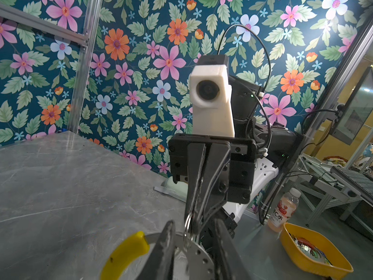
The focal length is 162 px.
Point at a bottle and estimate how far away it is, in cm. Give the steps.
Pixel: (283, 210)
Edges: (271, 229), (297, 190)
Size in pixels = sqrt((297 - 271)^2 + (229 - 190)^2) = 47 px
Actual size: about 19.7 cm
Depth = focal length * actual size / size in pixels = 162 * 19.7 / 47 = 67.9 cm
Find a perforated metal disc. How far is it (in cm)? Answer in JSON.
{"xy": [199, 261], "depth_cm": 6.8}
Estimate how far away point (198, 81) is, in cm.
15.1
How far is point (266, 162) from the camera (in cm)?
48.6
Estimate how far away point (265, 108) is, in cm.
69.2
